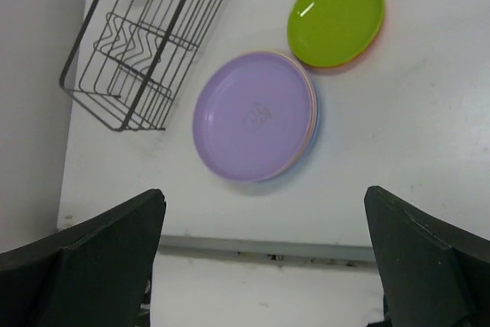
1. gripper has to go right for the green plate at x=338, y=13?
yes
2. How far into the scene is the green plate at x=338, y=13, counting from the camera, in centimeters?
51.6cm
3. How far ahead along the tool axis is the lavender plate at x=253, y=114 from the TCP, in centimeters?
31.3cm
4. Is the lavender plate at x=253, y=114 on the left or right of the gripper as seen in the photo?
left
